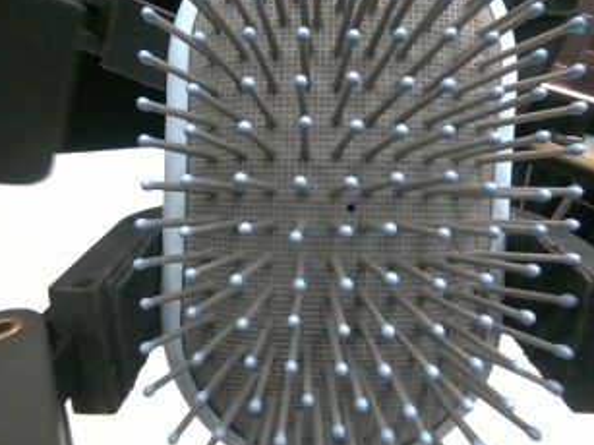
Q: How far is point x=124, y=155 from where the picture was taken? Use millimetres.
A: 487 millimetres
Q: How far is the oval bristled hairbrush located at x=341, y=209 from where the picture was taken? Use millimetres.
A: 84 millimetres
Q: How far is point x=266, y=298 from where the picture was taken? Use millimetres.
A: 83 millimetres
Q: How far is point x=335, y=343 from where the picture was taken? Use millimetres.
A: 79 millimetres
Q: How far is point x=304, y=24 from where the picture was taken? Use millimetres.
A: 77 millimetres
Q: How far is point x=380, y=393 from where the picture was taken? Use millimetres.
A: 88 millimetres
